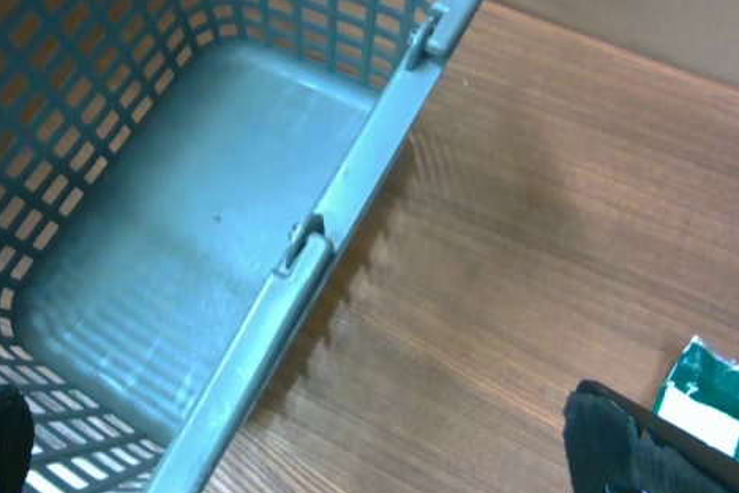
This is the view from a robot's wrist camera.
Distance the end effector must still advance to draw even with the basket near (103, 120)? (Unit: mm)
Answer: around 377 millimetres
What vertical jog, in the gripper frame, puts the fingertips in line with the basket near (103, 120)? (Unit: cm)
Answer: down by 3.8 centimetres
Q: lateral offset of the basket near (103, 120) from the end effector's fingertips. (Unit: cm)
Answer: left by 17.4 centimetres
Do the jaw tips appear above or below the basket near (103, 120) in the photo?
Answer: below
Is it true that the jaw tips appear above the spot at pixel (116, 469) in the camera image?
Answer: yes
